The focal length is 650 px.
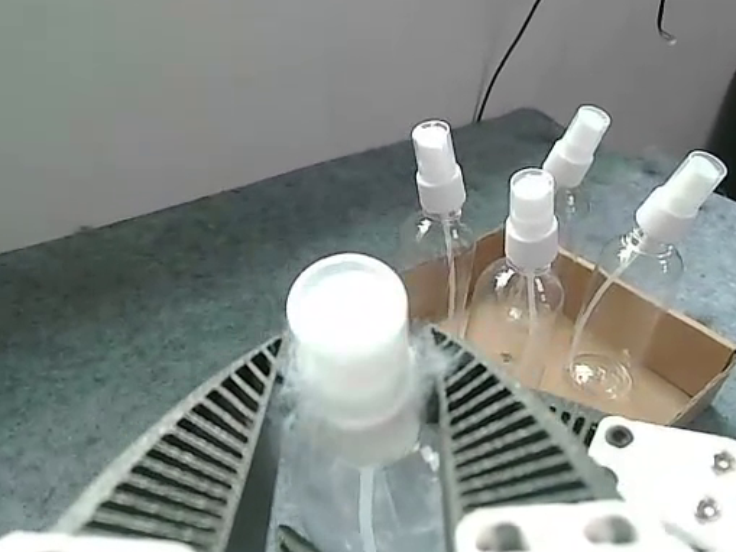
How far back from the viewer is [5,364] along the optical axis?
36.1 cm

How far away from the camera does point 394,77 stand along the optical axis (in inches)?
23.66

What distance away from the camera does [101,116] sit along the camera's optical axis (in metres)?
0.440

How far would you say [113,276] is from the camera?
1.420ft

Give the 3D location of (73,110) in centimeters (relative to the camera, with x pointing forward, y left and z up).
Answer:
(42.6, 19.6, 11.0)

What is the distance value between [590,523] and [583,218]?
1.673 feet

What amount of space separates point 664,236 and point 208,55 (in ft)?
1.086

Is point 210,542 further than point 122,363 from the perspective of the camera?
No

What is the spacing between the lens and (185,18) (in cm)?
44.4

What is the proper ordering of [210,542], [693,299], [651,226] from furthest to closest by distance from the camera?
1. [693,299]
2. [651,226]
3. [210,542]

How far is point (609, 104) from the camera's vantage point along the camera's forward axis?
88.6cm

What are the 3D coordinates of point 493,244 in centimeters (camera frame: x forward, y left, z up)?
(44.5, -8.5, 2.1)

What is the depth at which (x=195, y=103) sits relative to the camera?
48.2 cm

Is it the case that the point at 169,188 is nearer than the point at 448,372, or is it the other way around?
the point at 448,372

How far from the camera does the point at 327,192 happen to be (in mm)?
551

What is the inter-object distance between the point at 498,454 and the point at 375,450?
0.100 feet

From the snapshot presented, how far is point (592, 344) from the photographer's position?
389mm

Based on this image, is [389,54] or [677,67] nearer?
[389,54]

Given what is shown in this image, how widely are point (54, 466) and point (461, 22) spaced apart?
514 mm

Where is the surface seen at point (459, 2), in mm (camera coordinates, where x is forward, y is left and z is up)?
(605, -85, 256)

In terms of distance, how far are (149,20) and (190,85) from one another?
0.056 metres

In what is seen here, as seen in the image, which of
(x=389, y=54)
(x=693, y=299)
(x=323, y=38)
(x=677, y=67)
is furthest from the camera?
(x=677, y=67)

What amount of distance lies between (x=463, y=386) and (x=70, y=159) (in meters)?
0.411
